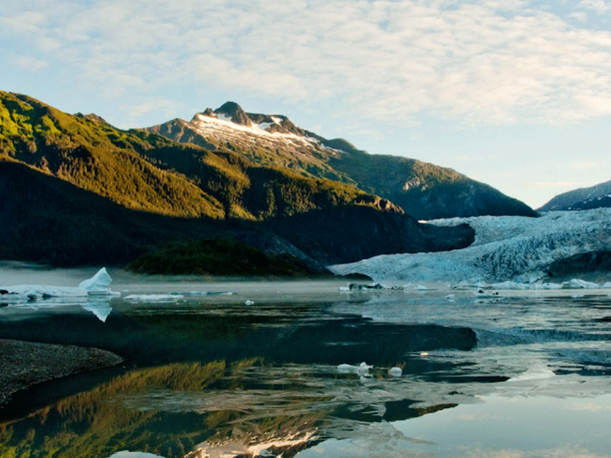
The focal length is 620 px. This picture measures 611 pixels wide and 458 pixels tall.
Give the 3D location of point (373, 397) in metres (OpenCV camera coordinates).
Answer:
(1.59, 3.94, 14.56)

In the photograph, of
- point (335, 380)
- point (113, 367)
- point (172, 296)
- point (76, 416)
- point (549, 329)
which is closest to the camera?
point (76, 416)

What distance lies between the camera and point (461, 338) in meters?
25.6

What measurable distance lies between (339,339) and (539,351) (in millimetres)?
8118

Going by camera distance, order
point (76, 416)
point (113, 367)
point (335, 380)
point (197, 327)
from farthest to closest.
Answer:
point (197, 327)
point (113, 367)
point (335, 380)
point (76, 416)

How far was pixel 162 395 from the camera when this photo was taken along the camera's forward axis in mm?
15229

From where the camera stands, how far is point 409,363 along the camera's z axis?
19.4 m

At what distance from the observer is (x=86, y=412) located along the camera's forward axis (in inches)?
537

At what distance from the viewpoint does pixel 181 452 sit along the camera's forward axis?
10748mm

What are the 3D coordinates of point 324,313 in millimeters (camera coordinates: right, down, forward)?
(1299, 5711, 41869)

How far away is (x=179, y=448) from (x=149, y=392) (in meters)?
4.87

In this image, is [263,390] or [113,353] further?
[113,353]

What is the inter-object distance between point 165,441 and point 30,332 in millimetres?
21764

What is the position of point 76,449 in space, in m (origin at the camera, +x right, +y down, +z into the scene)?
(-4.13, 3.98, 11.25)

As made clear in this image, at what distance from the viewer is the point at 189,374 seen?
1824cm

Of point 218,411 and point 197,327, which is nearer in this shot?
point 218,411

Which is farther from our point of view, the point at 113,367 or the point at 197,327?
the point at 197,327

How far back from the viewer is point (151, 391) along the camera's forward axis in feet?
51.4

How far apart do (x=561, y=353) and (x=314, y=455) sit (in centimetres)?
1347

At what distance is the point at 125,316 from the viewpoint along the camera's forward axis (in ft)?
138

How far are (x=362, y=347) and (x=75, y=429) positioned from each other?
12918mm

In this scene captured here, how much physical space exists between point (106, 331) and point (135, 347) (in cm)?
714

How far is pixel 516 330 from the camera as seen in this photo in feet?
92.6
